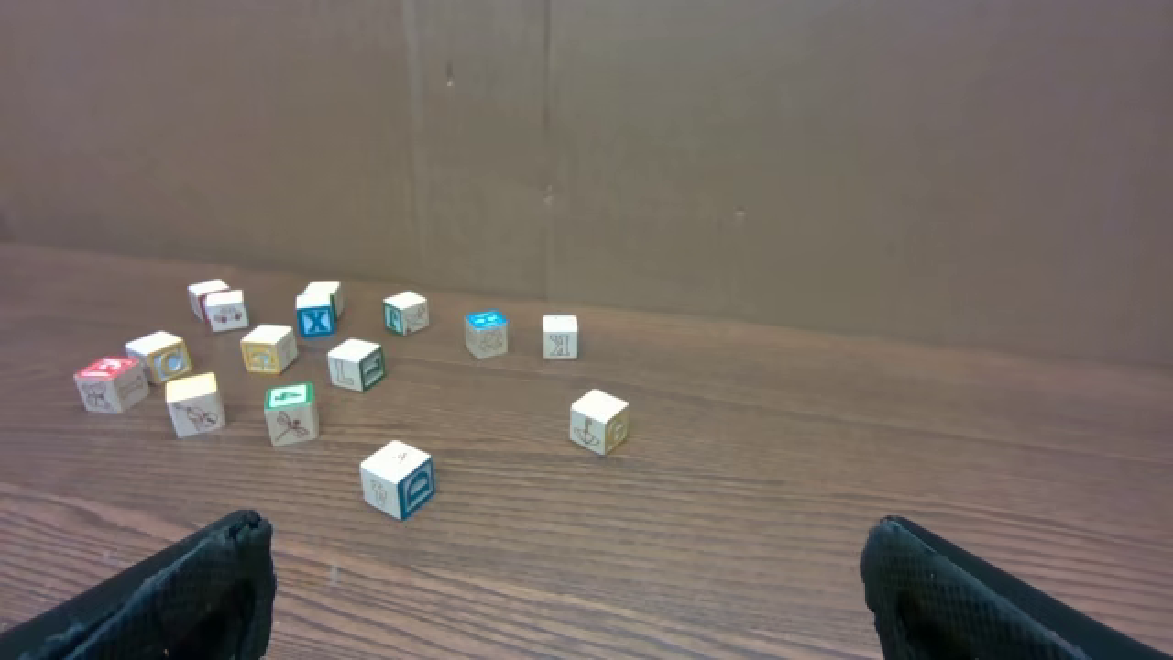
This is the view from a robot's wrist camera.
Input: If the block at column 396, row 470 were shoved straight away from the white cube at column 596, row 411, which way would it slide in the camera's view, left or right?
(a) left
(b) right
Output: a
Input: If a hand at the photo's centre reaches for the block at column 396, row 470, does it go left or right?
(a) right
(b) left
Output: b
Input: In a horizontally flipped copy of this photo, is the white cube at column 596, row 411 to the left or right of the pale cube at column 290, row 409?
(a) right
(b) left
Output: b
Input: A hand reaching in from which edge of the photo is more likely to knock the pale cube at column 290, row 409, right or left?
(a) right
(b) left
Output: b
